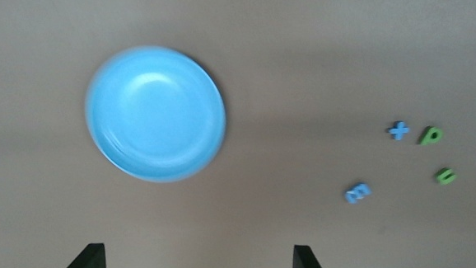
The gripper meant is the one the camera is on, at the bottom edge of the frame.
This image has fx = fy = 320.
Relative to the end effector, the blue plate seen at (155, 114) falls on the left.
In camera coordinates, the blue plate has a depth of 19.2 inches.
